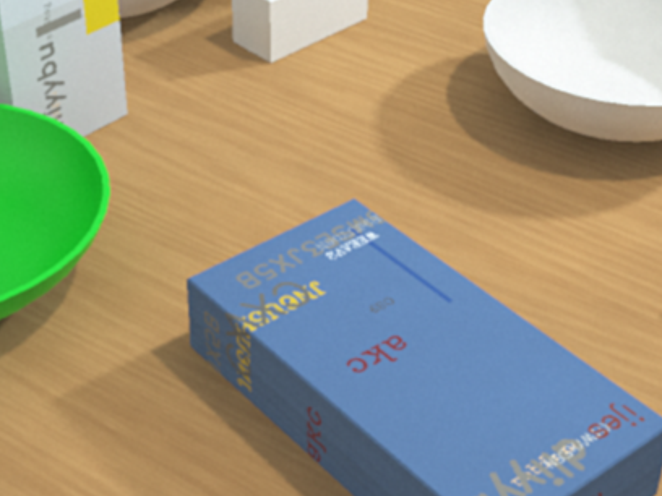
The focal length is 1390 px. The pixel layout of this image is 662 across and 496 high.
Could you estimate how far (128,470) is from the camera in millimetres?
513

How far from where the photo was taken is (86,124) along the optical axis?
68.3 cm

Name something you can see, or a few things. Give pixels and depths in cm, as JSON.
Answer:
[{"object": "box", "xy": [299, 0], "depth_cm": 73.7}]

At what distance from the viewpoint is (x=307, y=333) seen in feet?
1.702

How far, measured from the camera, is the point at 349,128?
69.5 cm

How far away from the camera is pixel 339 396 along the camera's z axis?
0.493m

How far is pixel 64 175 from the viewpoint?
62.3 cm

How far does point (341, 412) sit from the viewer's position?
48.7 cm

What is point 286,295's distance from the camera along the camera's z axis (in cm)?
53.5
